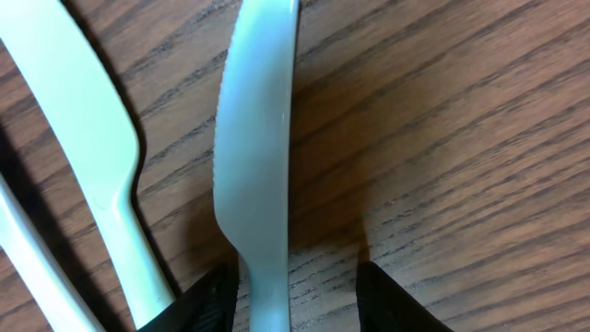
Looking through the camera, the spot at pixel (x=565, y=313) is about 10 cm away.
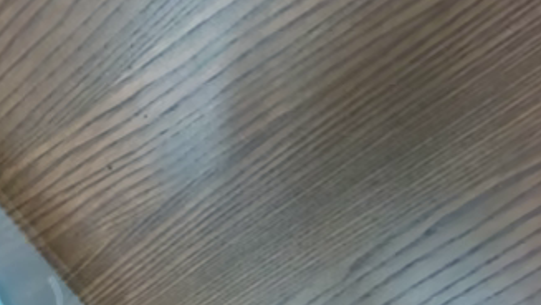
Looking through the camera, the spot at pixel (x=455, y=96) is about 30 cm away.
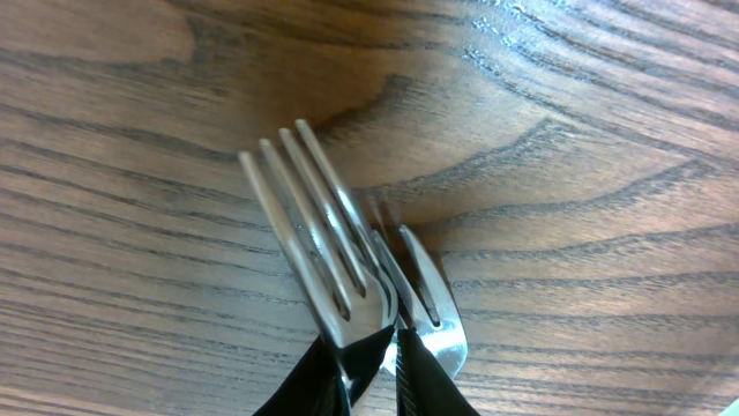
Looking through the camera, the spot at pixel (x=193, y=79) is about 7 cm away.
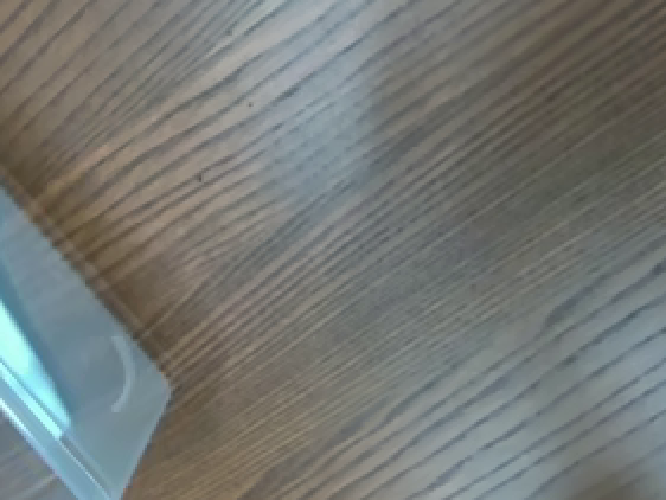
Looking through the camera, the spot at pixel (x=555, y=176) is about 30 cm away.
